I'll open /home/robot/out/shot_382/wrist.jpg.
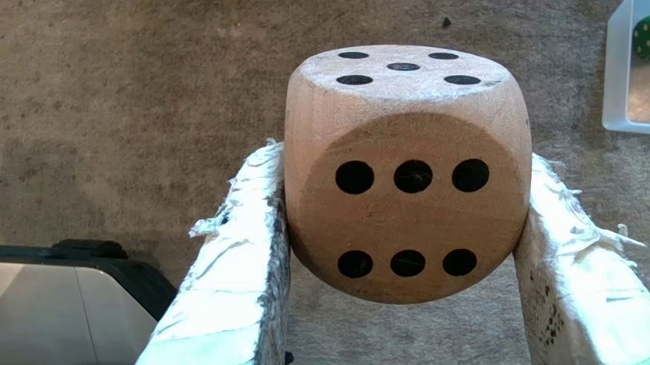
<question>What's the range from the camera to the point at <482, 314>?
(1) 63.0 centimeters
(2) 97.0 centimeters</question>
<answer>(1)</answer>
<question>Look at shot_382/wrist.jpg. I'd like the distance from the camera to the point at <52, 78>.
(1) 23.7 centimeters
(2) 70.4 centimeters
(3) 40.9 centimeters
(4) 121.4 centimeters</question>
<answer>(2)</answer>
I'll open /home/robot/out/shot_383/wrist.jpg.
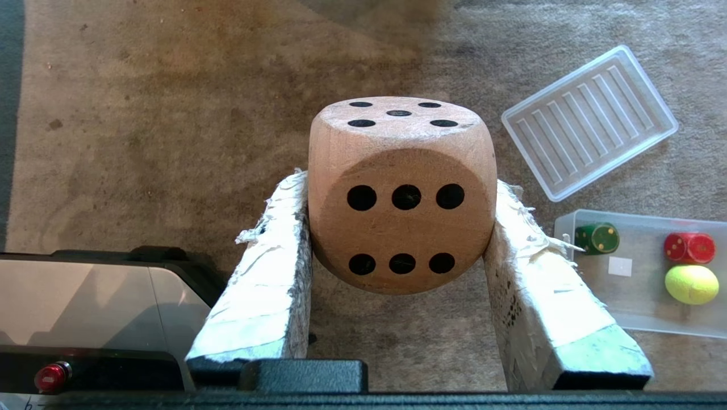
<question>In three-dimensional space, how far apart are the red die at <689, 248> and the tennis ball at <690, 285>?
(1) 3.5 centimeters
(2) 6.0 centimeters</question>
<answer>(2)</answer>
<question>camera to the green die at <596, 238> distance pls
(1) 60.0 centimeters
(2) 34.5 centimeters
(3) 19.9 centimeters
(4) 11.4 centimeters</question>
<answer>(1)</answer>
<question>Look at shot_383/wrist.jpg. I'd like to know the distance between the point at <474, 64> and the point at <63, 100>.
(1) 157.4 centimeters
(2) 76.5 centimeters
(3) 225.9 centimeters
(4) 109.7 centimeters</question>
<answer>(2)</answer>
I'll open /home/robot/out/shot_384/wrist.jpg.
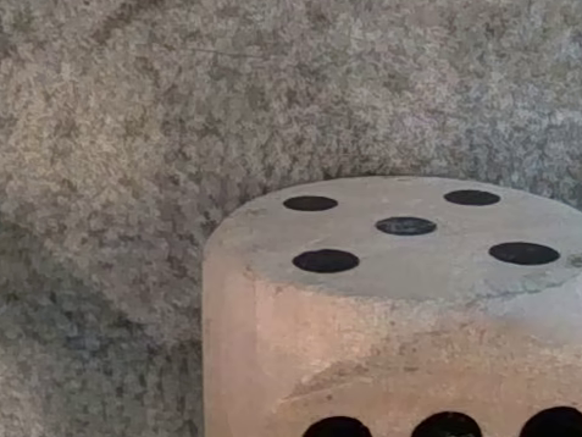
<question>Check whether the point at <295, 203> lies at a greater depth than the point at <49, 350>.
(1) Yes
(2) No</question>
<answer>(2)</answer>
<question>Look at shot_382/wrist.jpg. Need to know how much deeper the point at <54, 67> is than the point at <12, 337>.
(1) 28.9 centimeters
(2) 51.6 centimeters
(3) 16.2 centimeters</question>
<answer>(1)</answer>
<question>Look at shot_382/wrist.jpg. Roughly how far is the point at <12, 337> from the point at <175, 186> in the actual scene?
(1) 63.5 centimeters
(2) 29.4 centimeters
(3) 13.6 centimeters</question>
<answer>(2)</answer>
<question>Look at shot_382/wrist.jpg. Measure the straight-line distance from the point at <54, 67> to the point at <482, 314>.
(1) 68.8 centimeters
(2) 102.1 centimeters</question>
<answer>(1)</answer>
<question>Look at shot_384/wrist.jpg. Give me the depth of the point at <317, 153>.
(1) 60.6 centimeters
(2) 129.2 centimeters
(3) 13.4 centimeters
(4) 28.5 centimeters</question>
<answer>(3)</answer>
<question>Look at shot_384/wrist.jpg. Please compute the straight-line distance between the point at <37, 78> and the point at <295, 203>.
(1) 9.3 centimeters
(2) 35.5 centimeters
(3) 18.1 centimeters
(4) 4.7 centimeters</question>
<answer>(4)</answer>
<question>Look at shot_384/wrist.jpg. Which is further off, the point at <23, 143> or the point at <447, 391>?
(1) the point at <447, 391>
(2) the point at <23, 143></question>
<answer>(2)</answer>
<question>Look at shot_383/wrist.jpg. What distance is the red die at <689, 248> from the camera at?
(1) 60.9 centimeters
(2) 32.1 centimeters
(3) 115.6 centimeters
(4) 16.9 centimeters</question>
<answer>(1)</answer>
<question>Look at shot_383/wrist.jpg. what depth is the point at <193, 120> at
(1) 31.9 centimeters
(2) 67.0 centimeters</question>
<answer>(2)</answer>
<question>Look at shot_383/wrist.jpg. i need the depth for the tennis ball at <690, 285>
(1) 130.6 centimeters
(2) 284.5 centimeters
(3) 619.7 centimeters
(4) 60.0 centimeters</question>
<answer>(4)</answer>
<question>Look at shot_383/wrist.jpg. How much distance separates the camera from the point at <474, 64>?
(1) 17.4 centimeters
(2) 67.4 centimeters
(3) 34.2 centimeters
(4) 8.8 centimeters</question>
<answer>(2)</answer>
